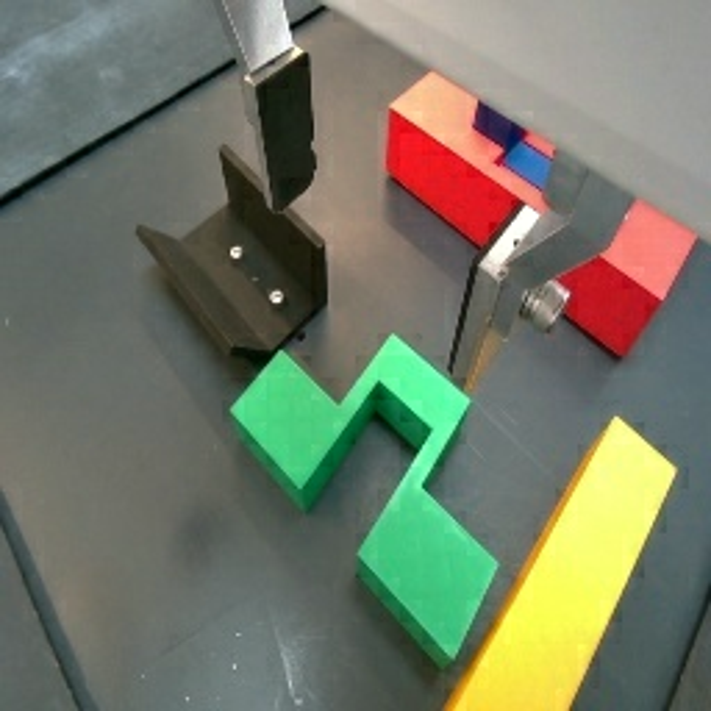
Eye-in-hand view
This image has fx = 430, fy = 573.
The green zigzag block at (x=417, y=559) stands 3.0 centimetres high.
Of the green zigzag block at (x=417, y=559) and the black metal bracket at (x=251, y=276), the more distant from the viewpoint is the black metal bracket.
